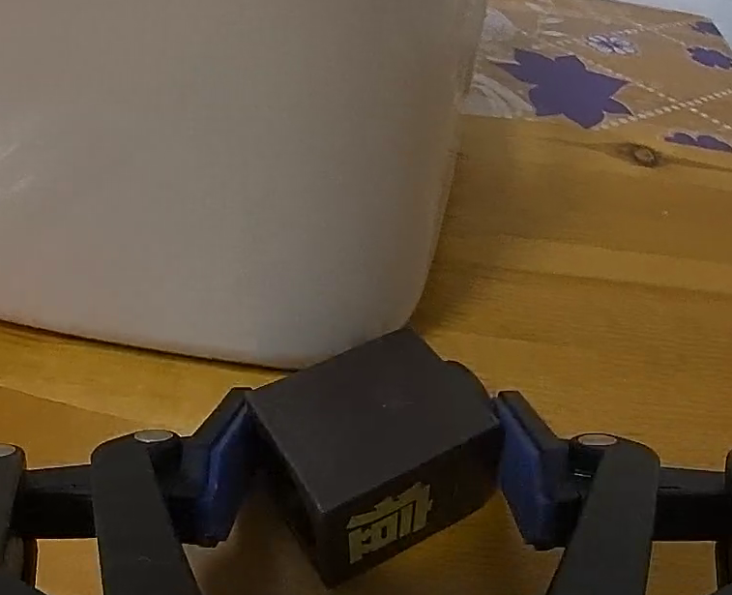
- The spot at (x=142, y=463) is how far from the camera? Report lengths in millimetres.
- Approximately 91 mm.
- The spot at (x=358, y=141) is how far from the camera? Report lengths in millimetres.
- Approximately 131 mm.
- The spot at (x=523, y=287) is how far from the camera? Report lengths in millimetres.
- Approximately 217 mm.
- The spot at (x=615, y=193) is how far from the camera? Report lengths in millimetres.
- Approximately 257 mm.
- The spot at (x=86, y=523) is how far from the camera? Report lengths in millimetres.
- Approximately 90 mm.
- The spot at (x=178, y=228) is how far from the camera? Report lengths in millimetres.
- Approximately 146 mm.
